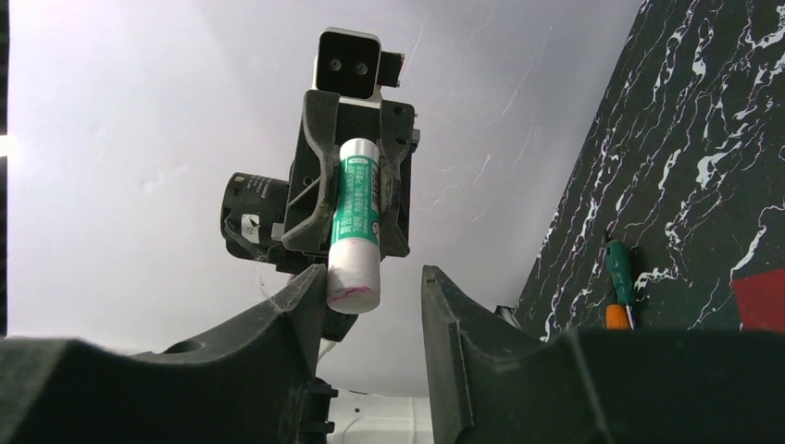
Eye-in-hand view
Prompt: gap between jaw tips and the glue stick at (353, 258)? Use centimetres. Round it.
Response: 1

